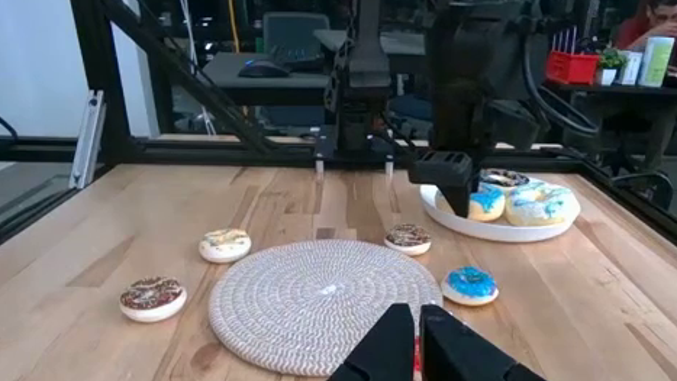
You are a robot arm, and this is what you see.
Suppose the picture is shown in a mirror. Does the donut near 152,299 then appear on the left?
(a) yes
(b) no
(b)

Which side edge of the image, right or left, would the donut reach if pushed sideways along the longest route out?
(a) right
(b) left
(a)

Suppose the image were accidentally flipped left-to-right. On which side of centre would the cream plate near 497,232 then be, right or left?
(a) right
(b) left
(b)

